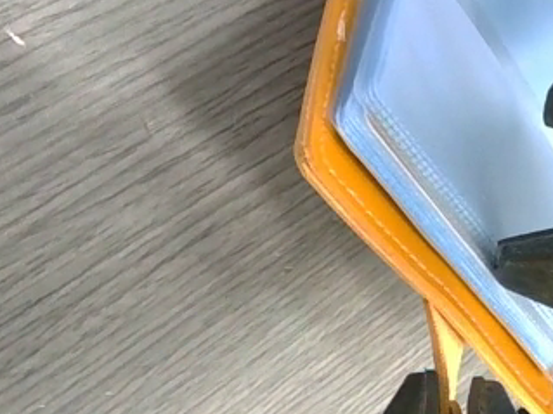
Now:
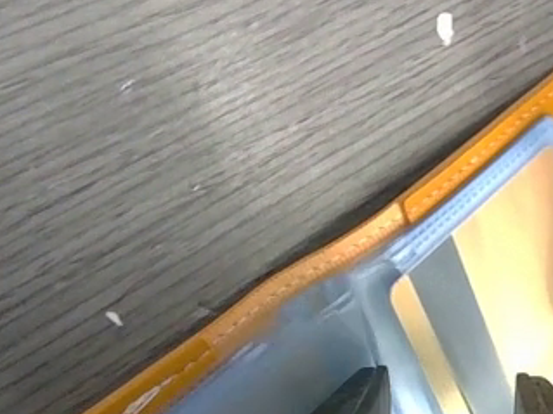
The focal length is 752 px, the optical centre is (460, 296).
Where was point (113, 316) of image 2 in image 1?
out of view
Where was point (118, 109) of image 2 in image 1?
out of view
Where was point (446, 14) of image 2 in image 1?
out of view
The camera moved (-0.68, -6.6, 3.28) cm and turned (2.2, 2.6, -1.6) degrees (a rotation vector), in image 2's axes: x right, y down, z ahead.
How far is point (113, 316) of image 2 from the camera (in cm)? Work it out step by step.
Match in image 1: out of view, so can't triangulate
Estimated depth: about 12.1 cm
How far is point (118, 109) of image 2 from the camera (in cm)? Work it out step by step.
Match in image 1: out of view, so can't triangulate
Estimated depth: about 11.2 cm
